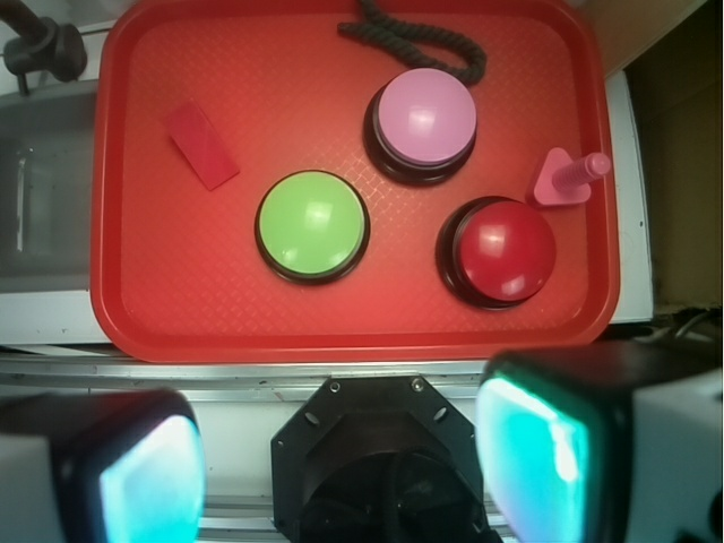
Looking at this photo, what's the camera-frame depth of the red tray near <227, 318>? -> 0.284 metres.
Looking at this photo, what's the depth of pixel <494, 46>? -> 0.291 metres.
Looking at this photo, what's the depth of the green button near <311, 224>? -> 0.251 metres.
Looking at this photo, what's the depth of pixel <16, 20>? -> 0.230 metres.
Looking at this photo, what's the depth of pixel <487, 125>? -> 0.289 metres.
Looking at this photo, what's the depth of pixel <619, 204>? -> 0.299 metres.
